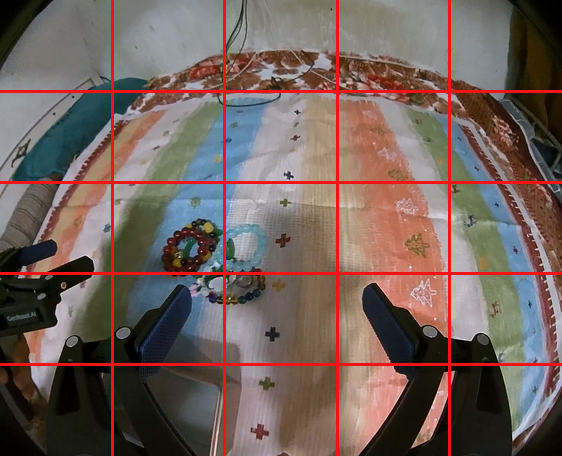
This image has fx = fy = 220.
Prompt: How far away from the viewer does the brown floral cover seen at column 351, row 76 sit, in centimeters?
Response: 55.6 centimeters

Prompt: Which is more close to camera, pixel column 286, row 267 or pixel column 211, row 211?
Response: Pixel column 286, row 267

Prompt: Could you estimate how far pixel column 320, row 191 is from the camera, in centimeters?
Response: 31.5 centimeters

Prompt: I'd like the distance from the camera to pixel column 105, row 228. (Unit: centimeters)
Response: 30.8 centimeters

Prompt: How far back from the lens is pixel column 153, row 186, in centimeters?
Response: 35.7 centimeters

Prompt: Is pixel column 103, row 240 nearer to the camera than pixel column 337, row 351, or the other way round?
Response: Pixel column 337, row 351

